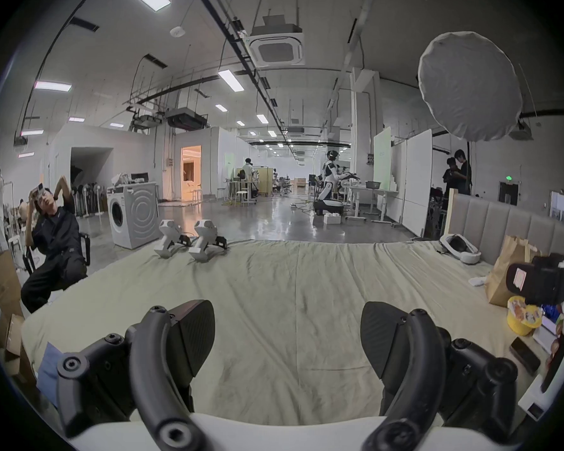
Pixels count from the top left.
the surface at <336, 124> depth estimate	6.41 m
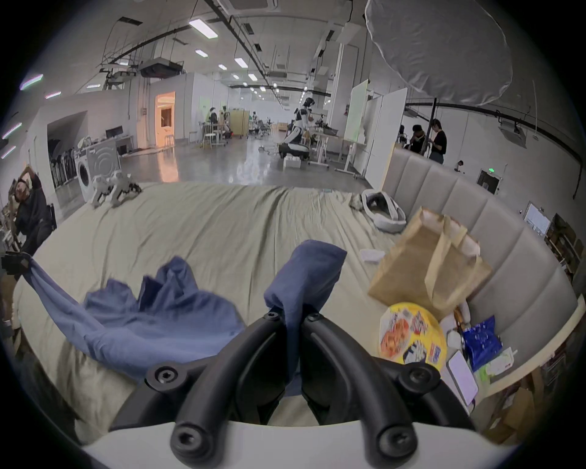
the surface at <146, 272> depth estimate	0.35 m
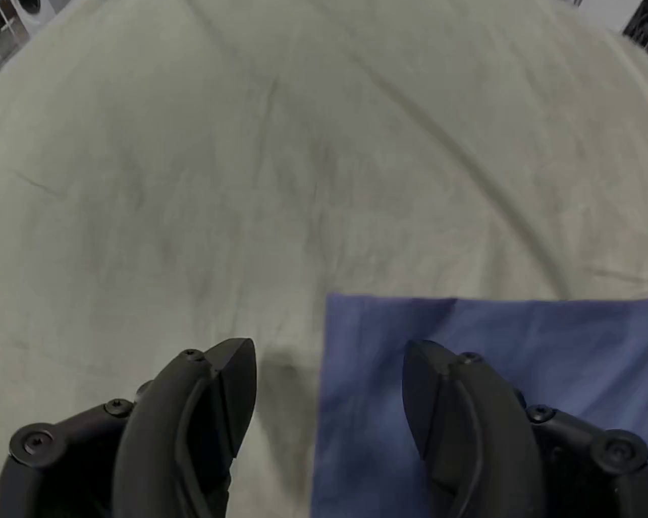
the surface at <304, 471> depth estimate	0.11 m
